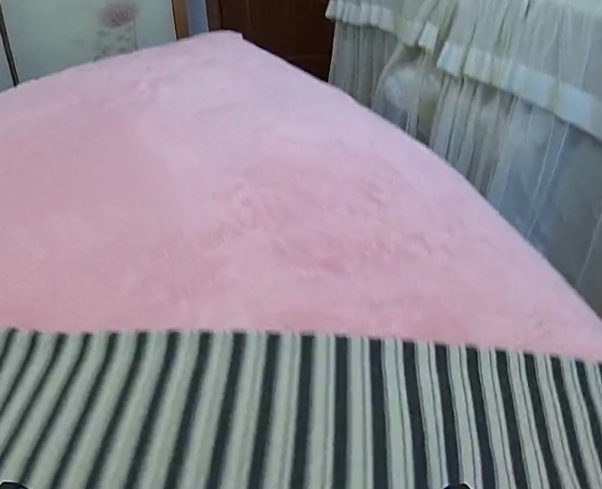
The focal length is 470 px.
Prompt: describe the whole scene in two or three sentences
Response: a soft pink cover is spread over what looks like a bed, with a dark and light striped fabric along the bottom of the view. on the right there's sheer whitish fabric hanging in gathered folds. in the background there's dark brown wood and a pale panel with a faint flower-like design.

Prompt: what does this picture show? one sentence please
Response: it shows a bed with a fluffy pink cover and a striped fabric across the front, next to some sheer white ruffled fabric.

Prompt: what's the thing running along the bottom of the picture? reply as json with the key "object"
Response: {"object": "striped fabric"}

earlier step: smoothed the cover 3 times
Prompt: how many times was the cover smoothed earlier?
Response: it was smoothed 3 times.

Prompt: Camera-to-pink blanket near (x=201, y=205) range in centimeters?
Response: 39.1

